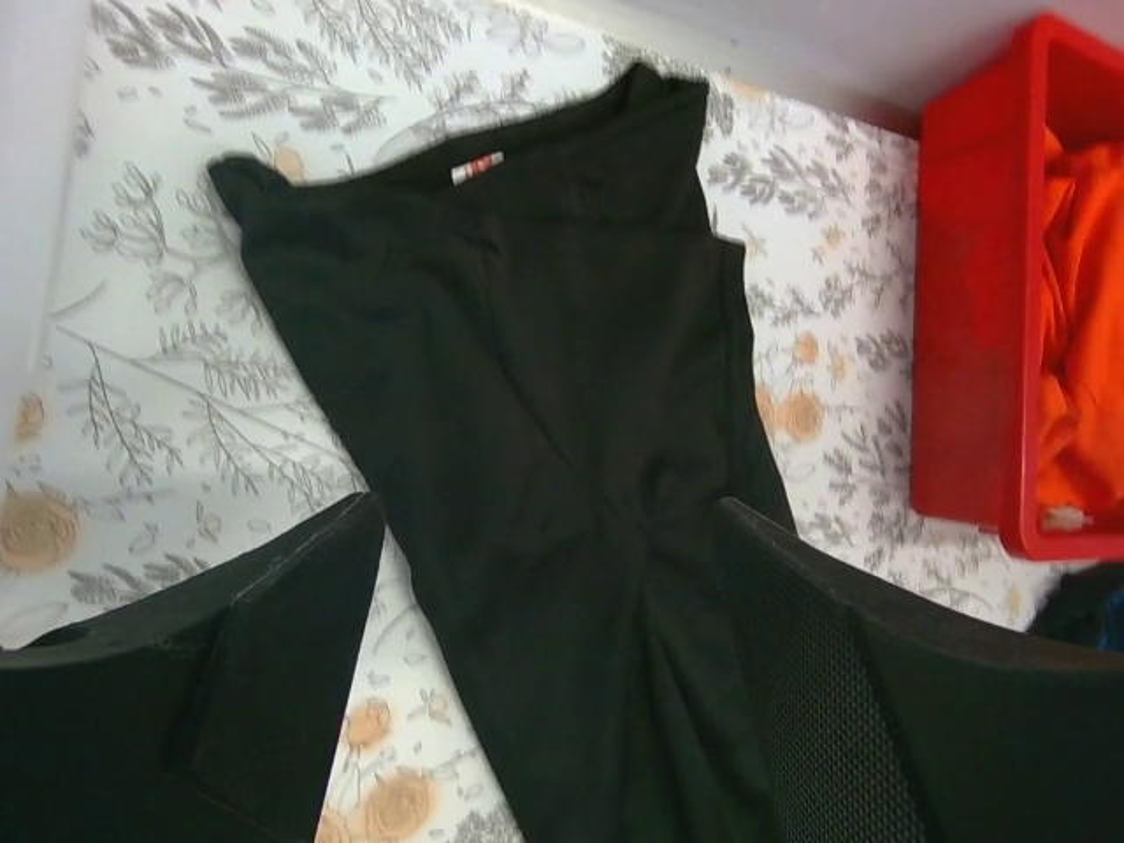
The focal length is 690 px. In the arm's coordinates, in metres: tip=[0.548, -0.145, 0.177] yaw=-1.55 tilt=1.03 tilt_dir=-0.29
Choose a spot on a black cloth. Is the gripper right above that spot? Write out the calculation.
Black cloth: pixel (520, 341)
Going straight down, the gripper lands at: (377, 496)
Error right in the picture ≈ 0.061 m
Error up in the picture ≈ 0.069 m
Picture right, in the arm's axes = (cos(yaw), sin(yaw)) = (cos(-1.55), sin(-1.55)) = (0.021, -1.000)
Picture up, in the arm's axes = (-sin(yaw), cos(yaw)) = (1.000, 0.021)
Move = error right × picture right + error up × picture up = 0.061 × (0.021, -1.000) + 0.069 × (1.000, 0.021) = (0.070, -0.060) m
Goal = tip + move = (0.548, -0.145) + (0.070, -0.060) = (0.618, -0.205) m
Distance to move = √(0.070² + (-0.060)²) = 0.092 m
Lined up (within 0.02 m)? 0.092 ≥ 0.02, so no
